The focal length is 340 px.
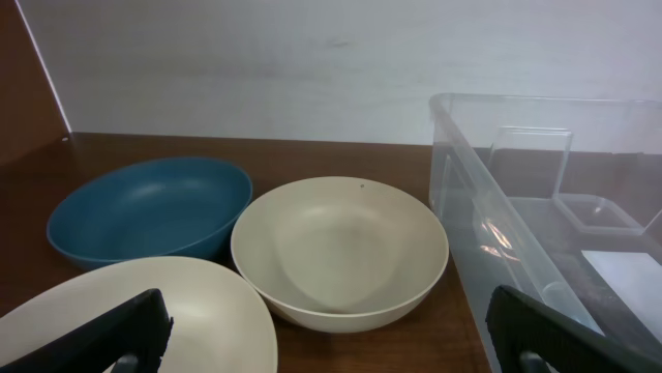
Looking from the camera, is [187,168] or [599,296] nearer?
[599,296]

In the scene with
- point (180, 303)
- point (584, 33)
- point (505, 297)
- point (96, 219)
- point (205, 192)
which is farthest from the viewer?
point (584, 33)

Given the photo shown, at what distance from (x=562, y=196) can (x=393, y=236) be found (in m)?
0.257

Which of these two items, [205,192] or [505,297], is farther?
[205,192]

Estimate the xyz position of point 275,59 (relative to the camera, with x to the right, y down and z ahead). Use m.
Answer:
(-0.095, -0.214, 0.562)

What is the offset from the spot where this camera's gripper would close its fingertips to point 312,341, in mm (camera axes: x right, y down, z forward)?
(-15, 91, 177)

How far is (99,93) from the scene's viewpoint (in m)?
0.613

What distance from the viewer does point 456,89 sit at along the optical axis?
1.856ft

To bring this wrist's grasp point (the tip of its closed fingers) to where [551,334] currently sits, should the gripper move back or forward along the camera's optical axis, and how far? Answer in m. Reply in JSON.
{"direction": "back", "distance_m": 0.026}

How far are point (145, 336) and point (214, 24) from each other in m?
0.566

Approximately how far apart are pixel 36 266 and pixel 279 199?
10.16 inches

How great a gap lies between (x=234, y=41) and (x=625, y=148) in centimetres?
56.0

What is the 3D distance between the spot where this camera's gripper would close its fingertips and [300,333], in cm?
20.5

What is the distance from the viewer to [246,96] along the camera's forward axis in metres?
0.597

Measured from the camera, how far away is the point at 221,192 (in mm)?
430

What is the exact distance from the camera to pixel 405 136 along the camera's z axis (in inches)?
24.11

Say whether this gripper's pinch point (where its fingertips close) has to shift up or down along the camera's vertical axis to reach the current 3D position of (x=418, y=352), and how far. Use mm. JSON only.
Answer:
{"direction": "down", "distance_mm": 97}

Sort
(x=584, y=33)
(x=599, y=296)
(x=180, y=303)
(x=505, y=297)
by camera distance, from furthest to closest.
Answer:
(x=584, y=33) → (x=599, y=296) → (x=180, y=303) → (x=505, y=297)

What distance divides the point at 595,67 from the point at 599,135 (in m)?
0.245

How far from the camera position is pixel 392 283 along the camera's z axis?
0.318 m

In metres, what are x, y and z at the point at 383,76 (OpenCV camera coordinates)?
(0.085, -0.186, 0.563)

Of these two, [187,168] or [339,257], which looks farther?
[187,168]

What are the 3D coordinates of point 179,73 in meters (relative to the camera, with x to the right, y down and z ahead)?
(-0.268, -0.200, 0.584)

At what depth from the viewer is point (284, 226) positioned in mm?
376

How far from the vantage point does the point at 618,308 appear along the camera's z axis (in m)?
0.297

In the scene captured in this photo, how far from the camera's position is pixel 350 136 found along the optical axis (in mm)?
620

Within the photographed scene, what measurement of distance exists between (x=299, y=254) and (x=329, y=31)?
1.203 ft
